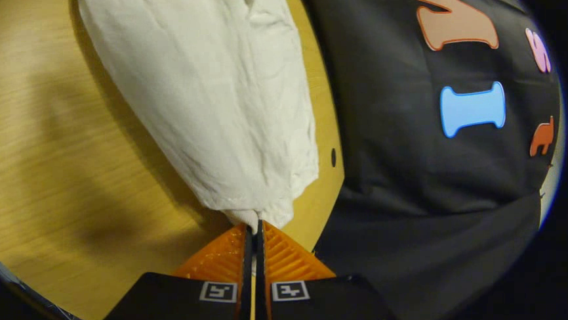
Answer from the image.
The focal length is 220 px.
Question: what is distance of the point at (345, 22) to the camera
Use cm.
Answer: 47 centimeters

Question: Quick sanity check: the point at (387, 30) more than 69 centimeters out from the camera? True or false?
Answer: False

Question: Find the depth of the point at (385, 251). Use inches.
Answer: 27 inches

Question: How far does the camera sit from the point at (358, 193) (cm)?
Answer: 80 centimeters

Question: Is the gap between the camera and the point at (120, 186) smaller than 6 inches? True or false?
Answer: True

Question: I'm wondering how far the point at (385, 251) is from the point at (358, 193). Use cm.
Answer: 31 centimeters

